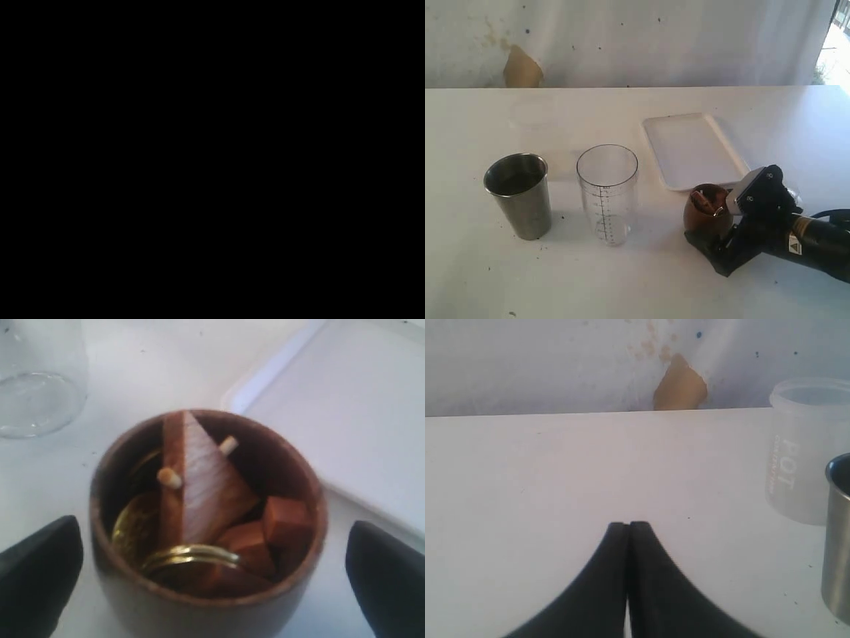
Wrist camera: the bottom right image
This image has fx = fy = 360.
**Question:** What is the separation between the fingertips and the faint translucent cup near (810, 451) in centimeters?
**Answer:** approximately 31.3 cm

**Question:** Quick sanity check: is the steel tumbler near (844, 539) closer than 43 cm to the end effector tips?
**Answer:** yep

